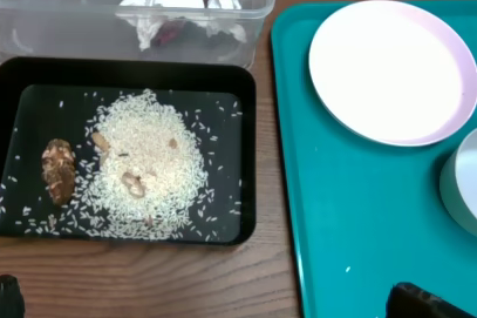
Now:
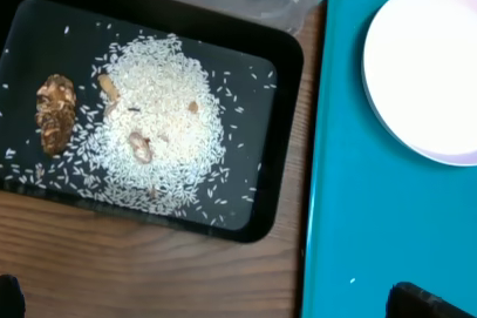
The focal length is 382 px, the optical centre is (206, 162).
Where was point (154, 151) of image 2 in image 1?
[145, 186]
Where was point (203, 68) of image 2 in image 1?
[177, 111]
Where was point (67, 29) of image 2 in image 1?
[61, 103]
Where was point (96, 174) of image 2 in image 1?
[100, 214]
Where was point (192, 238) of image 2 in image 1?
[192, 256]
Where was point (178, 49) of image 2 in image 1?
[154, 100]
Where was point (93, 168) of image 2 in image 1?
[96, 210]
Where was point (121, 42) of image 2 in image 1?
[106, 104]
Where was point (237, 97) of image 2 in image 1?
[210, 129]
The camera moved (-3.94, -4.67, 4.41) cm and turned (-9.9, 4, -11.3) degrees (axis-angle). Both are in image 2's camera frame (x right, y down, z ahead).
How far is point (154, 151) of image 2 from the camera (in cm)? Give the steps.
Match in image 1: (145, 186)
Lens distortion: small
Corrected for the turn = (145, 186) rotated by (9.9, -4, 11.3) degrees = (120, 105)
Parallax in y = 105 - 151 = -46 px
Pixels from centre = 105 - 162 = -57 px
Depth = (focal length * move down - pixels from centre * move ahead) / parallax = (382 * (-4.67) - (-57) * 4.41) / (-46) = (-1783.94 - (-251.37)) / (-46) = -1532.57 / (-46) = 33.3 cm
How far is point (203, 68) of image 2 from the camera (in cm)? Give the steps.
Match in image 1: (177, 111)
Lens distortion: small
Corrected for the turn = (177, 111) rotated by (9.9, -4, 11.3) degrees = (166, 34)
Parallax in x = 166 - 203 = -37 px
Pixels from centre = 166 - 206 = -40 px
Depth = (focal length * move right - pixels from centre * move ahead) / parallax = (382 * (-3.94) - (-40) * 4.41) / (-37) = (-1505.08 - (-176.4)) / (-37) = -1328.68 / (-37) = 35.9 cm
